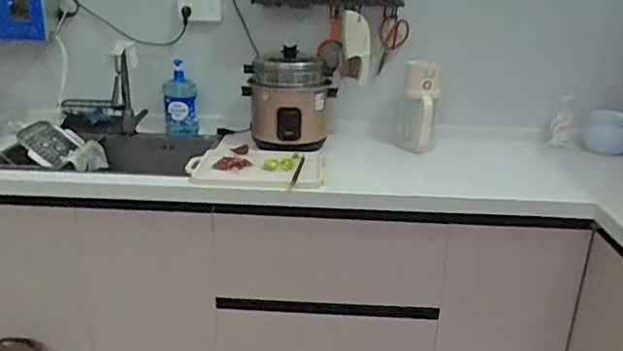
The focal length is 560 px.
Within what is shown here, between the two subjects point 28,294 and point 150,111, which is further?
point 150,111

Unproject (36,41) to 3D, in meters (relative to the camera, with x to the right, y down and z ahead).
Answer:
(-0.856, -0.418, 1.743)

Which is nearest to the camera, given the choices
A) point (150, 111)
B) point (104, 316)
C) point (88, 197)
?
point (88, 197)

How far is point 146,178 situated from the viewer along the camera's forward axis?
1.49 meters

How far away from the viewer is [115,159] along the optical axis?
6.311ft

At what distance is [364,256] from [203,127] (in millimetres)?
720

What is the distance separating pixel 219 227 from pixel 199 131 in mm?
473

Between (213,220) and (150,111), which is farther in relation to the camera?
(150,111)

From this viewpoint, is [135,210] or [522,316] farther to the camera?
[522,316]

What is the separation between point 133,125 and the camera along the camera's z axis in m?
1.85

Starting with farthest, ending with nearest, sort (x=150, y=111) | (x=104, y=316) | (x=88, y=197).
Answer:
(x=150, y=111)
(x=104, y=316)
(x=88, y=197)

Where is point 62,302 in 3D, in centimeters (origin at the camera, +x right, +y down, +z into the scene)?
(-73.1, 37.2, 164.5)

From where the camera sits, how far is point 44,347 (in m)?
1.68

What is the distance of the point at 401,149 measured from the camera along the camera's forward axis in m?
1.93

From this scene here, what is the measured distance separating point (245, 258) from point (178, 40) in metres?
0.78

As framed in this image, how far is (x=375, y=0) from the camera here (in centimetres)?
173.2

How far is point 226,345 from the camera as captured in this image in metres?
1.71

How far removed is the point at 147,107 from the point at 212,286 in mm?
638

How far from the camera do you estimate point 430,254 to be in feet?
5.21

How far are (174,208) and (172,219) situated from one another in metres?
0.04

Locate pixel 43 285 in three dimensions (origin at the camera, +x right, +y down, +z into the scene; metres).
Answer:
(-0.777, 0.319, 1.623)

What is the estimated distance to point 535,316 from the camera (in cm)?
171.1

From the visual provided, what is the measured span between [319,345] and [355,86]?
830 millimetres
